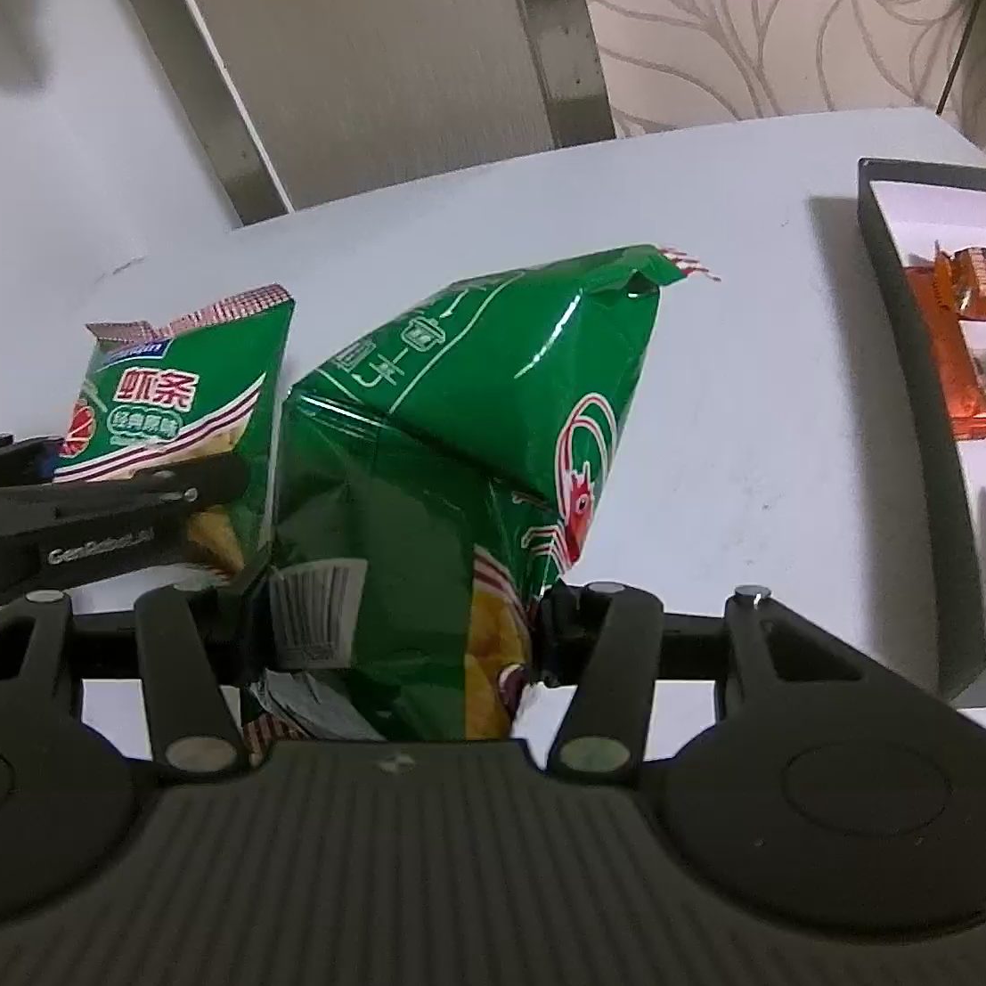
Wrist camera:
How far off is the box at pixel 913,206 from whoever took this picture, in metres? The depth of the box at pixel 913,206 is 0.292 metres.
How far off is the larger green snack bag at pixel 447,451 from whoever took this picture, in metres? The depth of the larger green snack bag at pixel 447,451 is 0.105 metres.
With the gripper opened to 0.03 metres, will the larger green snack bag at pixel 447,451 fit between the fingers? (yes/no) No.
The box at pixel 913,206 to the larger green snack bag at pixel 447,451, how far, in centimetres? The box at pixel 913,206 and the larger green snack bag at pixel 447,451 are 37.0 centimetres apart.
